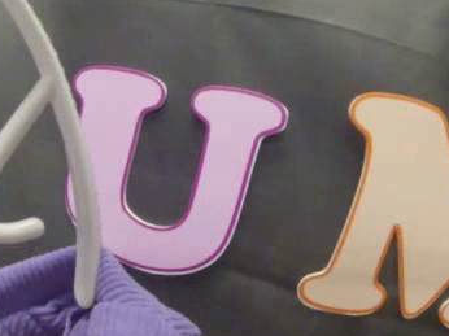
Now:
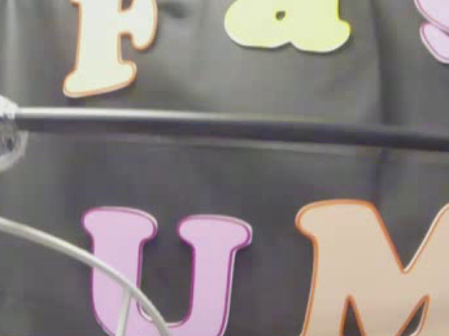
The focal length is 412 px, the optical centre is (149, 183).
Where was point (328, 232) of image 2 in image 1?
[386, 134]
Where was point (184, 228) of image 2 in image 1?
[202, 100]
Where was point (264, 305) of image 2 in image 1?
[285, 221]
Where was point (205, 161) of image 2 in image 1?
[242, 27]
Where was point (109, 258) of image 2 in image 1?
[98, 132]
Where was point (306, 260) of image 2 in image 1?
[352, 166]
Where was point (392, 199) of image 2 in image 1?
out of view
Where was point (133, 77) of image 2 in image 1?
out of view
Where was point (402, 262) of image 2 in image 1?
out of view
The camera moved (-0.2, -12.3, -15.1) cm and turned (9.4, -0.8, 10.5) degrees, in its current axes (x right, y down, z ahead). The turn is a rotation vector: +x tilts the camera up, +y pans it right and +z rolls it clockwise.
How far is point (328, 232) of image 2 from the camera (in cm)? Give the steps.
In image 1: (386, 134)
Lens distortion: too large to triangulate
Depth ≈ 55.6 cm
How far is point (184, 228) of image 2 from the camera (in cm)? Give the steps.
In image 1: (202, 100)
Lens distortion: too large to triangulate
Depth ≈ 66.1 cm
